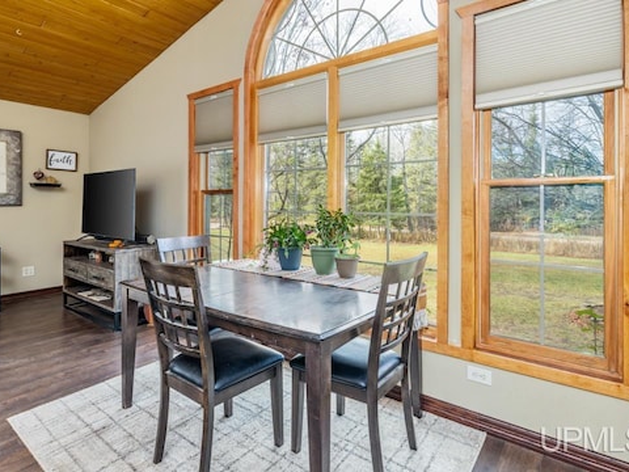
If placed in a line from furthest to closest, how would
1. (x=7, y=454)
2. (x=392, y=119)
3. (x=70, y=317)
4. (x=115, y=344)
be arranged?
1. (x=70, y=317)
2. (x=115, y=344)
3. (x=392, y=119)
4. (x=7, y=454)

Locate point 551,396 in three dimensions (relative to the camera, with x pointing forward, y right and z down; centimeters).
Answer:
(204, 119, 81)

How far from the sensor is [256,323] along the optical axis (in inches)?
62.1

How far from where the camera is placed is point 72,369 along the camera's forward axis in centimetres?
291

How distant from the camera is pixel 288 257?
2.54 metres

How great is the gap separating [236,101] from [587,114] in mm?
2657

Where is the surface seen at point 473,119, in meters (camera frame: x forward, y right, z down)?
(2.25, 0.89, -0.65)

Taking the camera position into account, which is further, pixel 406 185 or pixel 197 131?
pixel 197 131

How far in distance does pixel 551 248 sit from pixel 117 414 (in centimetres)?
259

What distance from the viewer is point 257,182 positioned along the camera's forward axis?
348 cm

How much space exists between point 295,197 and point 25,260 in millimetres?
3936

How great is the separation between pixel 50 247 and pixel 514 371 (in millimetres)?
5508

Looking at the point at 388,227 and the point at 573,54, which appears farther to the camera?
the point at 388,227

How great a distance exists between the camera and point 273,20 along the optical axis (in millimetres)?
3385

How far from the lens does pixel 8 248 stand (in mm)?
4785

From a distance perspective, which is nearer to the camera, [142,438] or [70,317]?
[142,438]

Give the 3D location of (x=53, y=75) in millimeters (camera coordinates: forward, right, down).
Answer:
(4274, -2865, -1758)

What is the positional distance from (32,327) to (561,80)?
469cm

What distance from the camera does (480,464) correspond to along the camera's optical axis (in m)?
1.92

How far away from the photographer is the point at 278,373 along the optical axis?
1.98 m

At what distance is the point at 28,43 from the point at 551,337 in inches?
190

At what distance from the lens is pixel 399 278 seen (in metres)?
1.65

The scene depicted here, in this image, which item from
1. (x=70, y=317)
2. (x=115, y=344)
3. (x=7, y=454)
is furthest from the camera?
(x=70, y=317)
